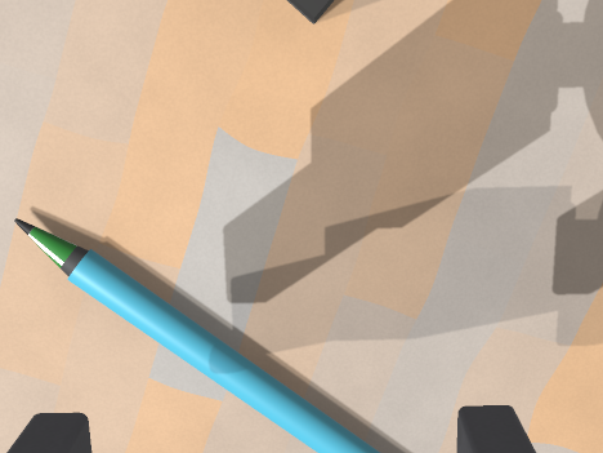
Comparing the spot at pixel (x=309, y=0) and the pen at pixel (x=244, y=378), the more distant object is the pen at pixel (x=244, y=378).
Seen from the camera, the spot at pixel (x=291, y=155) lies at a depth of 19.6 cm.
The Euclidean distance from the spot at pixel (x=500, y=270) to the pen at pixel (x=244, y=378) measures 7.4 cm.
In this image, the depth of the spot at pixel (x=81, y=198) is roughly 19.9 cm.
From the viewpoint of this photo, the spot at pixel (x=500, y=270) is 20.3 cm away.
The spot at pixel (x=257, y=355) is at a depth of 21.0 cm.
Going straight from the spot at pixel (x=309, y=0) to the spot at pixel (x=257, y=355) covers 10.1 cm.
